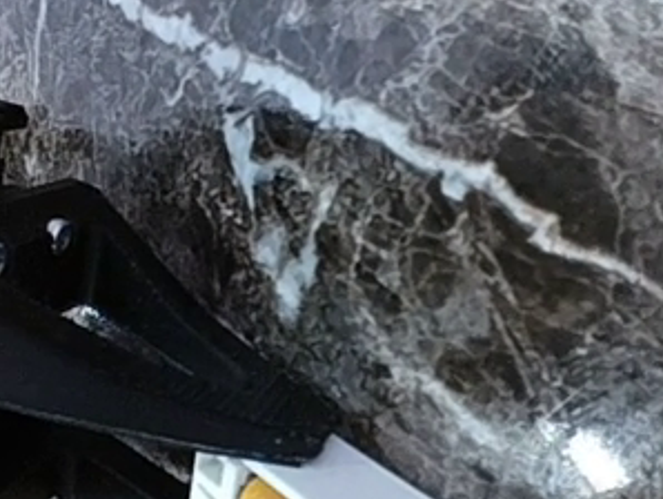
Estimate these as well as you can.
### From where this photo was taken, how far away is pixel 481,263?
Approximately 11.3 cm.

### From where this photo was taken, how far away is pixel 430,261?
Approximately 12.0 cm.

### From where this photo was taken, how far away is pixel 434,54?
Approximately 11.8 cm.

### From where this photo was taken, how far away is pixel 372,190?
Approximately 12.7 cm.

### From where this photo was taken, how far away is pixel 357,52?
Approximately 12.9 cm.

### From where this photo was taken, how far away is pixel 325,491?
Approximately 11.4 cm.

